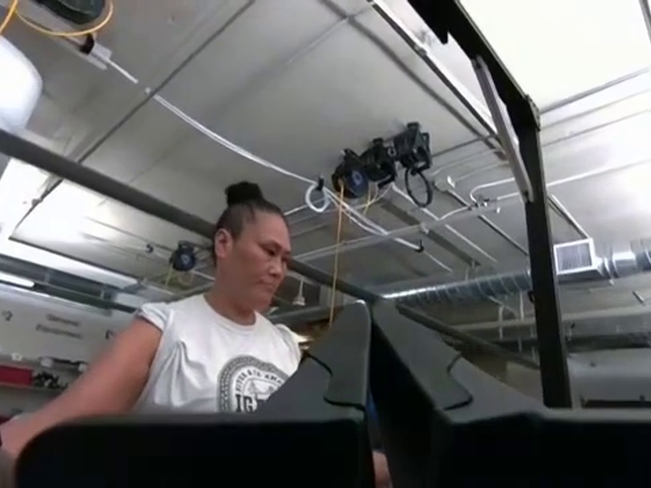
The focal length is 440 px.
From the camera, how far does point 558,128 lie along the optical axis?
2.831 meters

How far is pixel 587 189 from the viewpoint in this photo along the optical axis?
3.322 m

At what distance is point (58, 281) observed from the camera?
5.405m

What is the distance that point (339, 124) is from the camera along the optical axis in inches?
120.77

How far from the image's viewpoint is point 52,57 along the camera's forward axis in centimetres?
269.5

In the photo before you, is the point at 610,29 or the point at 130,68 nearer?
the point at 610,29

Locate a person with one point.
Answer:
[221,344]

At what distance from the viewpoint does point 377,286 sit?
17.778 ft

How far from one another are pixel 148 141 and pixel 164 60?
2.674ft

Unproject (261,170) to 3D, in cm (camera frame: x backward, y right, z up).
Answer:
(-356.4, -52.1, 59.7)

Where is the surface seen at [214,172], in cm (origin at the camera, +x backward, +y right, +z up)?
(-363.3, -91.3, 58.7)

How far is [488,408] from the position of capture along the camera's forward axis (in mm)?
59

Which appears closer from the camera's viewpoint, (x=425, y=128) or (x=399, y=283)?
(x=425, y=128)

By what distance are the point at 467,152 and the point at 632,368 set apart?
3084 mm

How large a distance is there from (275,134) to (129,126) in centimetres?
107.9

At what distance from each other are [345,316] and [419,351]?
0.023 meters

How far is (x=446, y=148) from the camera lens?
3227mm

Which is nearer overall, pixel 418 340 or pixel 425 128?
pixel 418 340
